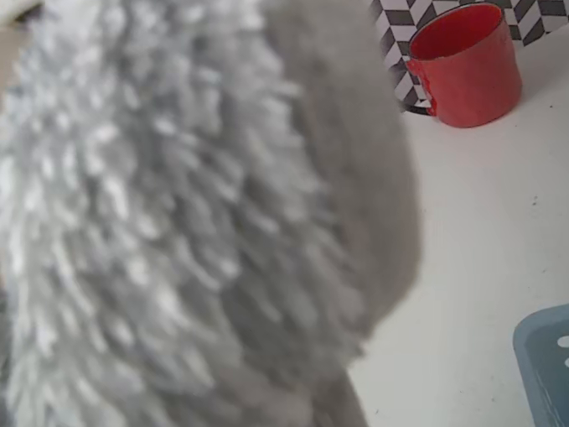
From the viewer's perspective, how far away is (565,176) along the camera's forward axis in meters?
0.543

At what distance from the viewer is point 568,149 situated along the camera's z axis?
1.845 feet

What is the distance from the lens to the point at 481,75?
0.600m

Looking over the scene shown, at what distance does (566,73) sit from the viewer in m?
0.642

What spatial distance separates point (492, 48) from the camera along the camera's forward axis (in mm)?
587

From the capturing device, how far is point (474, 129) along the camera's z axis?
63.8 cm

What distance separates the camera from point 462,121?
63.7 cm

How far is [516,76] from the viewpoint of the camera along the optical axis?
2.044 ft

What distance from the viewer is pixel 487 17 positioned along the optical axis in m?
0.638
